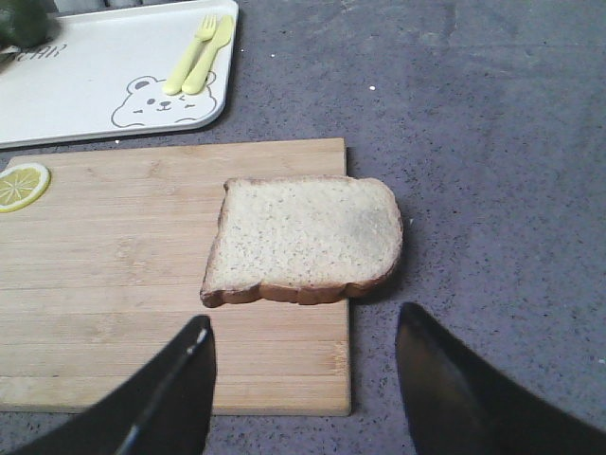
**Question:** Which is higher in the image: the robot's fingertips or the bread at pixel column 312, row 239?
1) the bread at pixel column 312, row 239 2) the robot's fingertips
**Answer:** 1

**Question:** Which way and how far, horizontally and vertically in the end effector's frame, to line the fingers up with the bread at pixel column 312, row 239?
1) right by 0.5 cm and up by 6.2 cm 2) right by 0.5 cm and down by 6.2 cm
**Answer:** 2

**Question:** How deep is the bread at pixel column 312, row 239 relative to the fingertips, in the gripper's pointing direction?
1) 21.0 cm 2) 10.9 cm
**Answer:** 1

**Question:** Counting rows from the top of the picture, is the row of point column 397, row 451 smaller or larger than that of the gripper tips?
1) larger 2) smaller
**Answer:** 1

